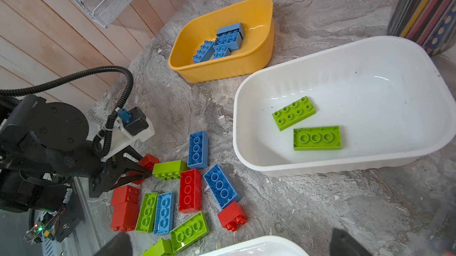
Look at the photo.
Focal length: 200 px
Would a gripper moving from the on-edge blue brick at [198, 139] to the lime green lego at [300, 109] need to go leftward in the frame?
Options: no | yes
no
Suppose the lime green lego at [300, 109] is moved to where the on-edge blue brick at [198, 139] now sits. Which way does it go in the image, left or right?
Options: right | left
left
